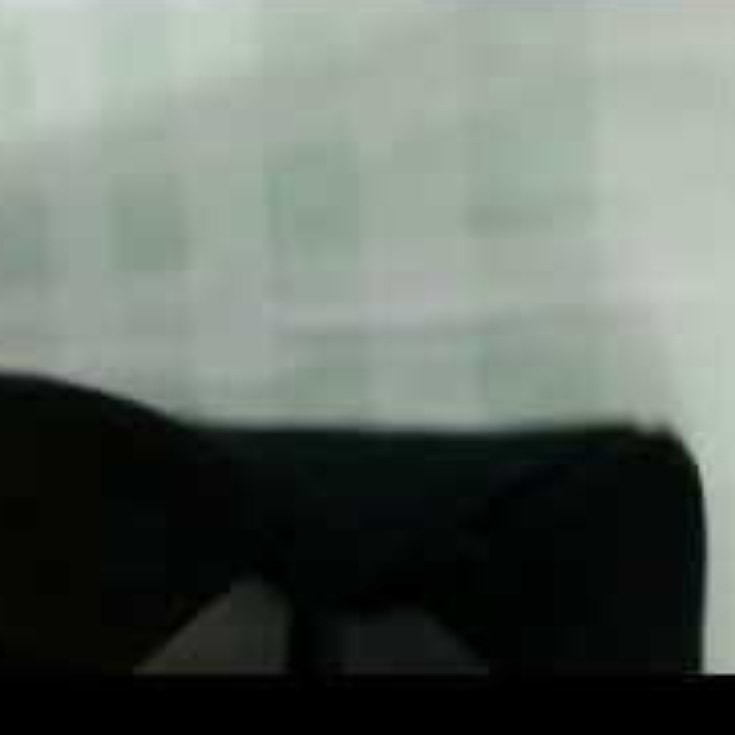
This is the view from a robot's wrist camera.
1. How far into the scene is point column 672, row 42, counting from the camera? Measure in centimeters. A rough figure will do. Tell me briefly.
Point column 672, row 42 has a depth from the camera of 26 centimeters.
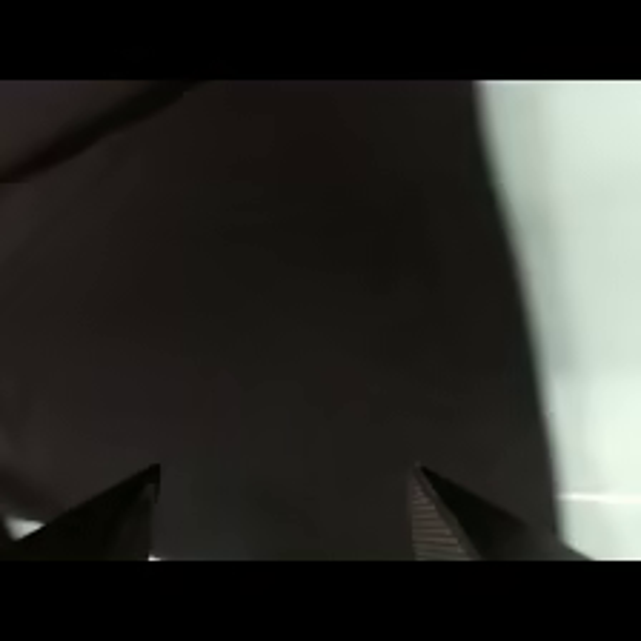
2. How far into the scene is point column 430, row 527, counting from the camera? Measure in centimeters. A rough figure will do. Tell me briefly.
Point column 430, row 527 has a depth from the camera of 18 centimeters.
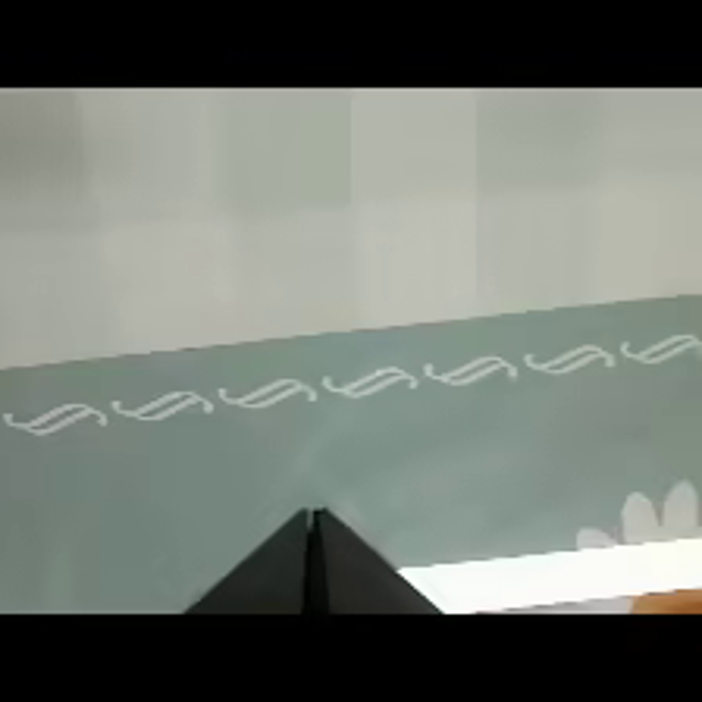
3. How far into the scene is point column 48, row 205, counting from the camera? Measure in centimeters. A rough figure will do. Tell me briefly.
Point column 48, row 205 has a depth from the camera of 23 centimeters.
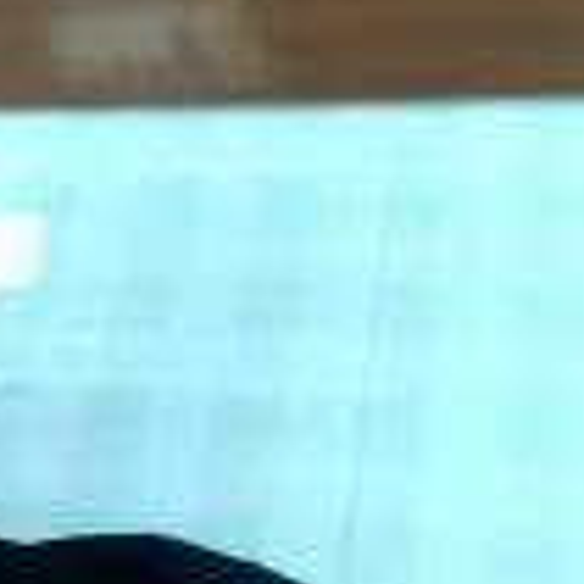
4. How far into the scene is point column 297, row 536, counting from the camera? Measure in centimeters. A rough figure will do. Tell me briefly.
Point column 297, row 536 has a depth from the camera of 67 centimeters.
